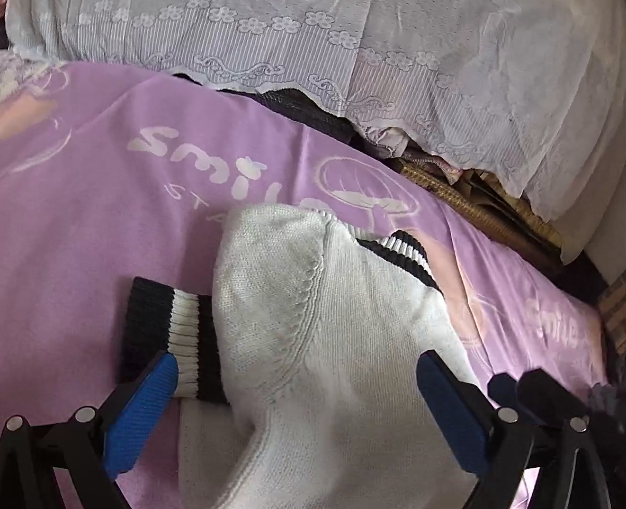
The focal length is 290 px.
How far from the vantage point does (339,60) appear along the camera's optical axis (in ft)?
1.540

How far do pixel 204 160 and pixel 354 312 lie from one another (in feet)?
0.696

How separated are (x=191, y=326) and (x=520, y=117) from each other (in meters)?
0.689

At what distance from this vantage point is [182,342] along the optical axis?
0.447 feet

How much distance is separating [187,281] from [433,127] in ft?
1.798

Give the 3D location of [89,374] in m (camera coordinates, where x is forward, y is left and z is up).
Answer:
(0.100, 0.106, -0.056)

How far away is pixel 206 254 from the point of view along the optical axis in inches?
7.75

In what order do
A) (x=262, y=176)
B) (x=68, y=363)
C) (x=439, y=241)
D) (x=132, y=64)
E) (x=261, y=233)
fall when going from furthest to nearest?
(x=132, y=64) → (x=439, y=241) → (x=262, y=176) → (x=261, y=233) → (x=68, y=363)

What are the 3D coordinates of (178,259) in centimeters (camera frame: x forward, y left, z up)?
(17.9, 8.9, -0.3)

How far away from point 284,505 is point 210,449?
0.044 metres

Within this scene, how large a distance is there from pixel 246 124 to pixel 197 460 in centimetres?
38.4

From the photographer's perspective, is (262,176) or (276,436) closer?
(276,436)

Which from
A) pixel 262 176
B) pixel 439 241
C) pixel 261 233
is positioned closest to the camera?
pixel 261 233

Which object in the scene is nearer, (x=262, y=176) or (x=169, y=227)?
(x=169, y=227)

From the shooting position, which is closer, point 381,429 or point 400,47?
point 381,429

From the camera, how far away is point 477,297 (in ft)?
1.123

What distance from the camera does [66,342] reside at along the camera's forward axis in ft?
0.333

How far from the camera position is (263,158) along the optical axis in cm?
33.1

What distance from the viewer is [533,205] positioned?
22.41 inches

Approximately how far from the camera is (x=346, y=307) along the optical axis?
0.166 meters

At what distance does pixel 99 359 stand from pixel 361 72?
58.4 cm

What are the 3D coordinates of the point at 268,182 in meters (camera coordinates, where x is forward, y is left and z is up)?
(0.304, 0.047, 0.078)

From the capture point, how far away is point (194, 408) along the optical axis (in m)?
0.120
